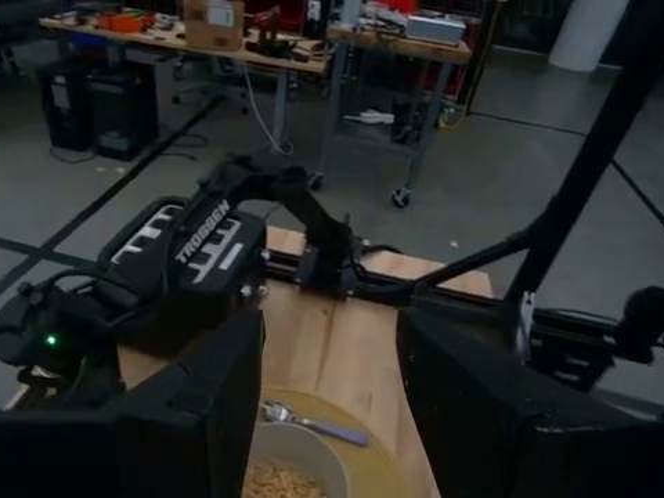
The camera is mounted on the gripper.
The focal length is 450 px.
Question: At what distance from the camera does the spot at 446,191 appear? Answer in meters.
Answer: approx. 3.223 m

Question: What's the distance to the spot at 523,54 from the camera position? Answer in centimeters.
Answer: approx. 681.4 cm

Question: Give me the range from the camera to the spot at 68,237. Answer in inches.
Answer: approx. 83.2 in

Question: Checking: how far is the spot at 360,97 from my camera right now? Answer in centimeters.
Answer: approx. 307.0 cm

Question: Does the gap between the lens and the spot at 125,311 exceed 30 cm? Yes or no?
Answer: yes

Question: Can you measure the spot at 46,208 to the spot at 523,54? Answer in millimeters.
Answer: approx. 6811 mm

